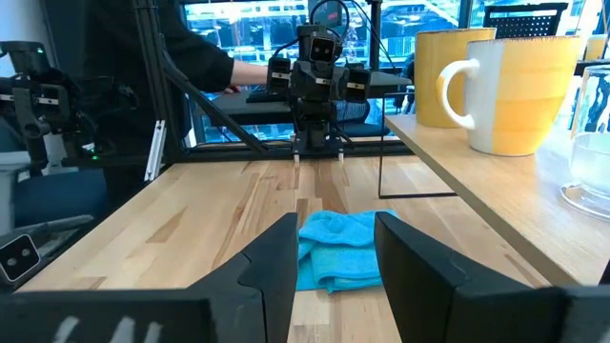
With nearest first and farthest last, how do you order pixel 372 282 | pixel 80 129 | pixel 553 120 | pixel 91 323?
pixel 91 323 → pixel 553 120 → pixel 372 282 → pixel 80 129

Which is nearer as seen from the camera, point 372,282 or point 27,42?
point 372,282

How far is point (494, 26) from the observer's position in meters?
2.146

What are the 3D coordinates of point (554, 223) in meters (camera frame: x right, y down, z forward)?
(0.142, 0.030, 0.178)

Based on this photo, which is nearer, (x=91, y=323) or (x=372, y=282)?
(x=91, y=323)

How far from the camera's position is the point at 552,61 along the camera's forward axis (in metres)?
0.248

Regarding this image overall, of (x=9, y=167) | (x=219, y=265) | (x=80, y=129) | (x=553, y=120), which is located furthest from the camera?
(x=80, y=129)

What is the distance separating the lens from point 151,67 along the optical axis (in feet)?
2.243

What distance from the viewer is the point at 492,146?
29.5 centimetres

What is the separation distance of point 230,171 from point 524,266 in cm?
57.9

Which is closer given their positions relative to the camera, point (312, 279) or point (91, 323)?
point (91, 323)

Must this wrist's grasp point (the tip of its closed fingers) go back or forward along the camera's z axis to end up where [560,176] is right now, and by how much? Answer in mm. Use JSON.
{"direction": "forward", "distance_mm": 132}

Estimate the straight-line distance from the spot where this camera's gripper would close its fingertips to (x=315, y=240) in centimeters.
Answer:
28.8

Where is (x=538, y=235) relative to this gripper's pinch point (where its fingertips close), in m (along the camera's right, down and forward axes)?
(0.114, 0.016, 0.059)

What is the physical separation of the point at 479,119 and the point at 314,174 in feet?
1.356

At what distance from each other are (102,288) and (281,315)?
0.381 m

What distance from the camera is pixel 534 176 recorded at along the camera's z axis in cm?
24.3

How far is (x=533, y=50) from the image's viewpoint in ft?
0.812

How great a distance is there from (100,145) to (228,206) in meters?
0.512

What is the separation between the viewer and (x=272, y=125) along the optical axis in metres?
1.183

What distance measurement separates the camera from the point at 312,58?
577mm

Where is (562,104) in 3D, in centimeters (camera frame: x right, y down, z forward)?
(22.9, -6.2, 27.8)

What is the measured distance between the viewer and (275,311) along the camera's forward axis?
0.065 m

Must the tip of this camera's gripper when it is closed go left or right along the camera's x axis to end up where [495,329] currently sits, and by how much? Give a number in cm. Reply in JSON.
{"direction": "right", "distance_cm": 1.8}

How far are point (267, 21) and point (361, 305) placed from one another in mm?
3454

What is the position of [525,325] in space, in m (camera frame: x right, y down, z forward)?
(0.030, 0.021, 0.042)

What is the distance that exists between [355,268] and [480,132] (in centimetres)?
19.4
